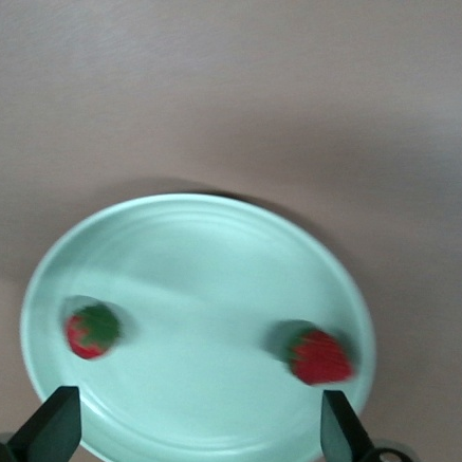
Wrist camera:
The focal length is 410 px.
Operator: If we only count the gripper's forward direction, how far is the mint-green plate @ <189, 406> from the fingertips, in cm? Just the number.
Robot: 10.3
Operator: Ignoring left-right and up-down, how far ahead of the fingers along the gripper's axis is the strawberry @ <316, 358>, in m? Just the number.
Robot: 0.064
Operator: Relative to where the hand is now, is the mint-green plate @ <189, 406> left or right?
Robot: left
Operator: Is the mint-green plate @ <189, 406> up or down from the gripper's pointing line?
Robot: down
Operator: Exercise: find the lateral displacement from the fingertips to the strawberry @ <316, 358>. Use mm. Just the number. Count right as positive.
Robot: 60
